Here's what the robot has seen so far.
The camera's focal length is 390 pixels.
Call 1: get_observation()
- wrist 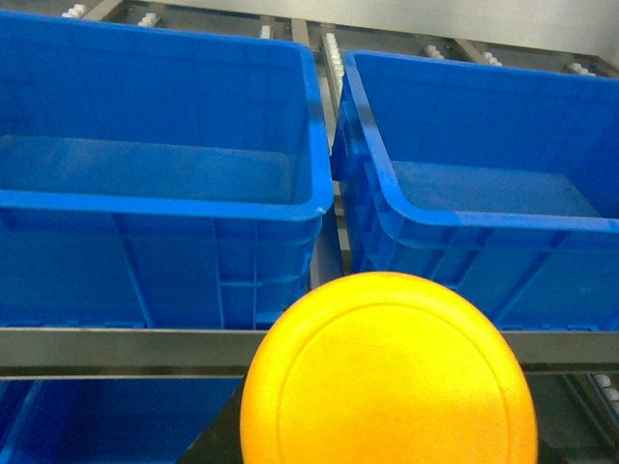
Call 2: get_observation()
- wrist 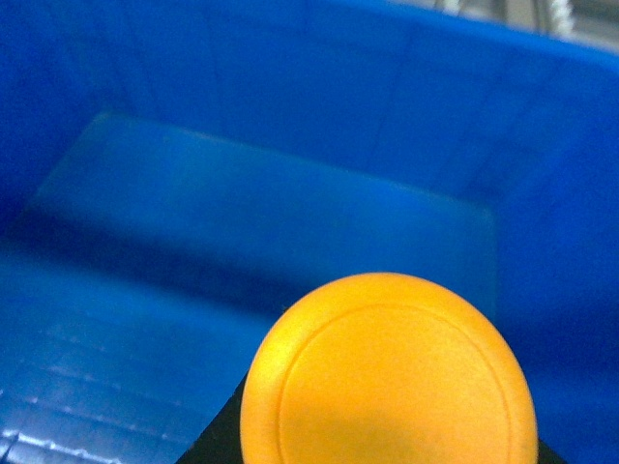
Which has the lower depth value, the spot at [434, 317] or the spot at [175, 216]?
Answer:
spot at [434, 317]
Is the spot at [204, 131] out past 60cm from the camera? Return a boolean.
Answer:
False
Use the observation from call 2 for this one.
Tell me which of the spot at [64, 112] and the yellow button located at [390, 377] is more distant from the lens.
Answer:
spot at [64, 112]
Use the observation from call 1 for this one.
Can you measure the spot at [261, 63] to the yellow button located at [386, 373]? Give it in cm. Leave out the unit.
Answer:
47.4
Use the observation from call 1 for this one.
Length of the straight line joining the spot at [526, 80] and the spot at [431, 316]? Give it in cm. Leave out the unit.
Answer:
55.8
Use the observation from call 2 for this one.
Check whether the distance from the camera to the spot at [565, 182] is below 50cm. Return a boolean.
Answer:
True
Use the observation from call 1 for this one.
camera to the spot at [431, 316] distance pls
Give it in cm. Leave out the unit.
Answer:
8.1
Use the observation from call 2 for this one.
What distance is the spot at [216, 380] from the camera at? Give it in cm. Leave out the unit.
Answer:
27.8
